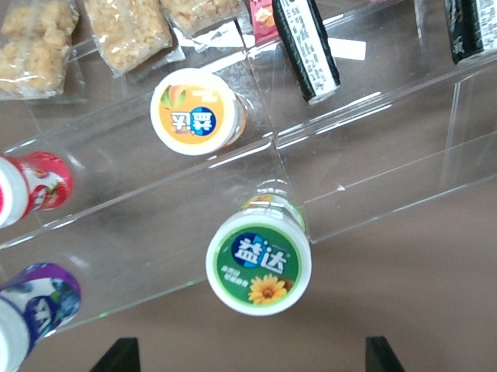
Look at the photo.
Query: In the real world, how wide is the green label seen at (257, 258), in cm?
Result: 4.2 centimetres
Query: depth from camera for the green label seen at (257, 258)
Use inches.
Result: 7.7 inches
